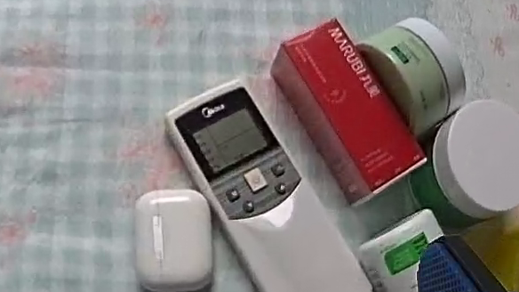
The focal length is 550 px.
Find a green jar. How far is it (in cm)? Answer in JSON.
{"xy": [418, 71], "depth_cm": 30.3}
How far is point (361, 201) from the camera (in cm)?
31.2
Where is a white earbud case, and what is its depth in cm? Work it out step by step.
Location: (173, 254)
Edge pixels: (133, 244), (212, 241)
Span in the image = √((212 − 133)² + (244 − 241)²) = 79 px
Real span ≈ 4.6 cm
Distance from the camera = focal length × real span / span in the image = 550 × 4.6 / 79 = 32.0 cm
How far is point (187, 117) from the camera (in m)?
0.329
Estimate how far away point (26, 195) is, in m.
0.325
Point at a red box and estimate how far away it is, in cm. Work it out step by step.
Location: (347, 107)
Edge pixels: (299, 34), (390, 184)
Span in the image = √((390 − 299)² + (184 − 34)²) = 175 px
Real span ≈ 10.4 cm
Distance from the camera = focal length × real span / span in the image = 550 × 10.4 / 175 = 32.7 cm
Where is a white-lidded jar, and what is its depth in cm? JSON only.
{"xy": [484, 160], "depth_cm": 28.4}
